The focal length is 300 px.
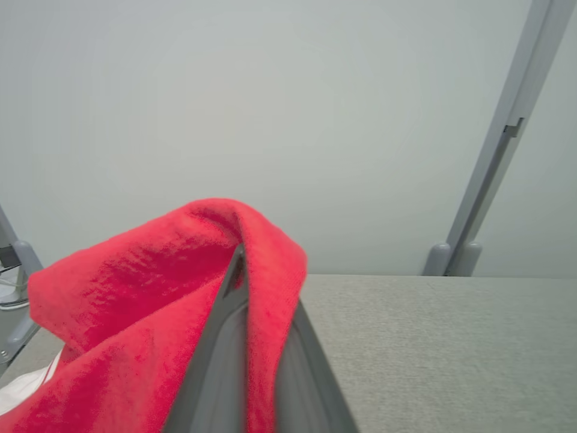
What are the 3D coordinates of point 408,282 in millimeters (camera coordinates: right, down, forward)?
(147, 82, 383)

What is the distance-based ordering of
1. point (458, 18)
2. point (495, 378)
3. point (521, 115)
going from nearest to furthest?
point (495, 378) < point (458, 18) < point (521, 115)

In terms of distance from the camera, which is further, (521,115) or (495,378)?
(521,115)

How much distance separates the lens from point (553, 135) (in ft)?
1.679

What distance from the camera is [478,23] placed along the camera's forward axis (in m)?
0.407

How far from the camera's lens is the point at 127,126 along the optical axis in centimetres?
44.9

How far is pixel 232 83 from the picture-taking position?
1.410 feet

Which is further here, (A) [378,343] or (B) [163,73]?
(B) [163,73]

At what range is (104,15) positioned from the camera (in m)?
0.365

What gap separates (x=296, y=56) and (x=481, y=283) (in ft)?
1.280

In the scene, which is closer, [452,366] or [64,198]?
[452,366]

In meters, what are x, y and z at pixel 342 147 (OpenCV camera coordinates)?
(0.087, -0.115, 0.497)

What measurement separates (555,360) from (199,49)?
538 millimetres

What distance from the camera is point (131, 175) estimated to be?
0.495 meters

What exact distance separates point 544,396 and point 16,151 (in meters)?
0.748

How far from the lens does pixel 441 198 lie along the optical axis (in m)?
0.565

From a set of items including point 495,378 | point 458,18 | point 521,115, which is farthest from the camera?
point 521,115

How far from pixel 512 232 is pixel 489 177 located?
16.1 centimetres

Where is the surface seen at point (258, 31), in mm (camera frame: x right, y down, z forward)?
(-41, -256, 396)

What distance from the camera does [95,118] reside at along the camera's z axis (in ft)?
1.433

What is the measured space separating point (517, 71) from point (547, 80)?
0.172 feet

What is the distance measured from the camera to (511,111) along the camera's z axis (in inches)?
19.01

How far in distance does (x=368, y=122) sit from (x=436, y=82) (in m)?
0.112
